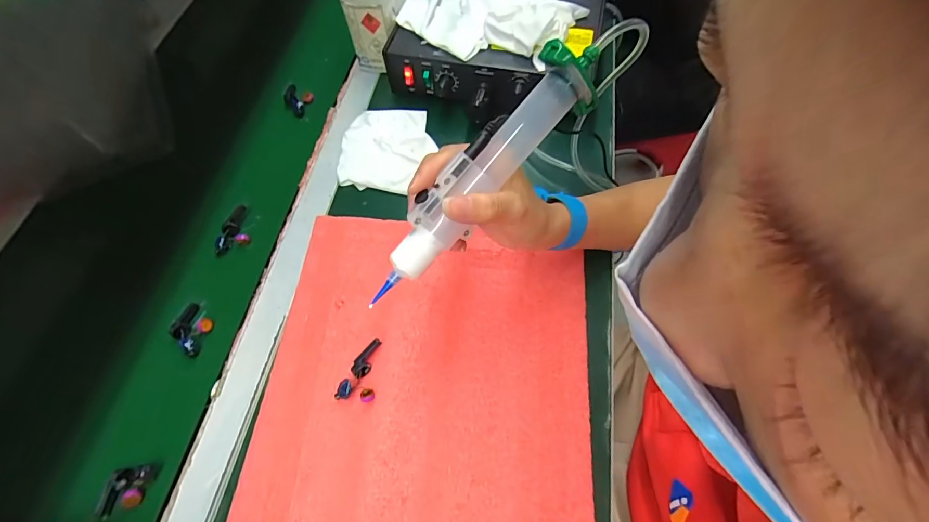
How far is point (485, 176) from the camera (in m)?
0.244
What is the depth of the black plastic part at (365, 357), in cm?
34.8
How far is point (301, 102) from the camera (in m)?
0.510
